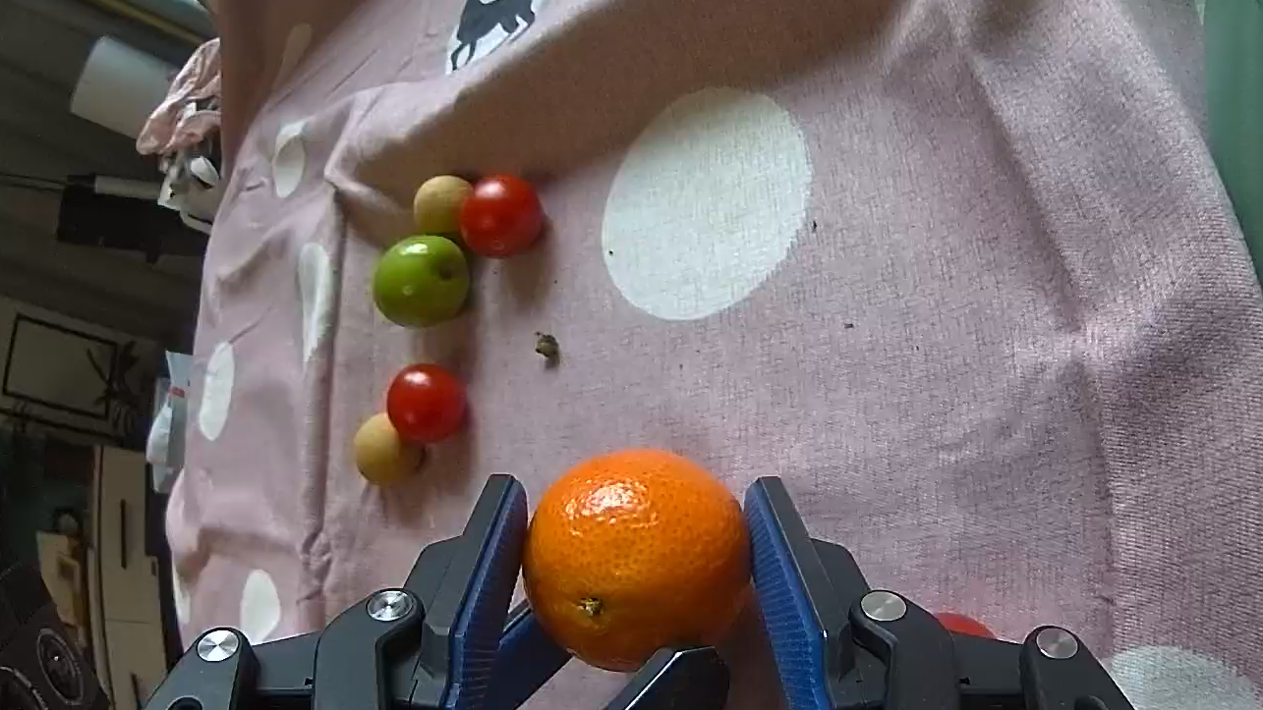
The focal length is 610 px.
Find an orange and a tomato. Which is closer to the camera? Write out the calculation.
Orange: at (637, 543), depth: about 9.9 cm
Tomato: at (500, 214), depth: about 18.8 cm
Comparison: 9.9 < 18.8
Closer: orange
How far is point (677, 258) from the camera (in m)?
0.17
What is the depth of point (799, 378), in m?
0.14
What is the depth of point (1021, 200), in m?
0.10
